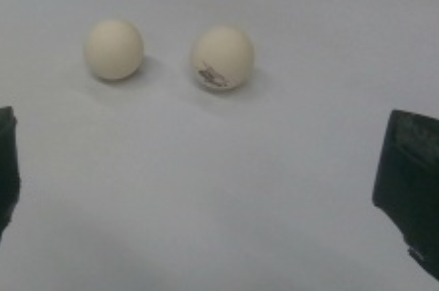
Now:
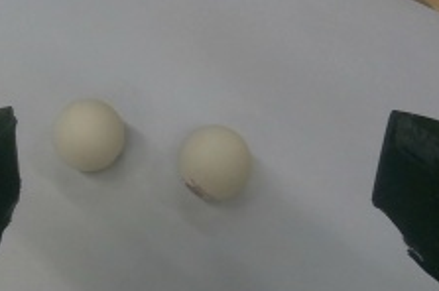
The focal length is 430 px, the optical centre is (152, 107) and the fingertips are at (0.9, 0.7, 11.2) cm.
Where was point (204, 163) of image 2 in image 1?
[214, 47]
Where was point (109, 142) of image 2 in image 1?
[131, 44]
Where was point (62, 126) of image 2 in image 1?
[92, 36]
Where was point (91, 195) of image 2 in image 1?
[117, 100]
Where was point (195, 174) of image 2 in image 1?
[207, 57]
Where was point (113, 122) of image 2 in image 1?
[135, 35]
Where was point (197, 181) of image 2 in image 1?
[210, 64]
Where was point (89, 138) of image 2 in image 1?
[115, 45]
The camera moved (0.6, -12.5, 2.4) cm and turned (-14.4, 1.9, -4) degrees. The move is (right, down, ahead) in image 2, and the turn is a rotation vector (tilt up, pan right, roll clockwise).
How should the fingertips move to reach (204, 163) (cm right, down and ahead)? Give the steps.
Same point in image 1: (214, 47)
Lens distortion: small
With the camera's turn undone = (214, 47) rotated by (14.4, -1.9, 4) degrees = (211, -65)
Shift in y = -65 - 163 = -228 px
Pixels from centre = -65 - 107 = -172 px
Depth = (focal length * move down - pixels from centre * move ahead) / shift = (430 * (-12.5) - (-172) * 2.4) / (-228) = (-5375 - (-412.8)) / (-228) = -4962.2 / (-228) = 21.8 cm
Right of the camera = (x - centre x) * depth / focal length = (204 - 152) * 21.8 / 430 = 2.6 cm
Down from the camera = (y - centre y) * depth / focal length = (163 - 107) * 21.8 / 430 = 2.8 cm
From the fingertips = (right, down, depth) - fingertips = (2.6, 2.8, 21.8) - (0.9, 0.7, 11.2) = (1.7, 2.1, 10.6) cm
Between the fingers? no
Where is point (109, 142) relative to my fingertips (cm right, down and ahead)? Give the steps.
Same point in image 1: (131, 44)
Lens distortion: small
With the camera's turn undone = (131, 44) rotated by (14.4, -1.9, 4) degrees = (123, -75)
Shift in y = -75 - 142 = -217 px
Pixels from centre = -75 - 107 = -182 px
Depth = (focal length * move down - pixels from centre * move ahead) / shift = (430 * (-12.5) - (-182) * 2.4) / (-217) = (-5375 - (-436.8)) / (-217) = -4938.2 / (-217) = 22.8 cm
Right of the camera = (x - centre x) * depth / focal length = (109 - 152) * 22.8 / 430 = -2.3 cm
Down from the camera = (y - centre y) * depth / focal length = (142 - 107) * 22.8 / 430 = 1.9 cm
From the fingertips = (right, down, depth) - fingertips = (-2.3, 1.9, 22.8) - (0.9, 0.7, 11.2) = (-3.2, 1.2, 11.6) cm
Between the fingers? no
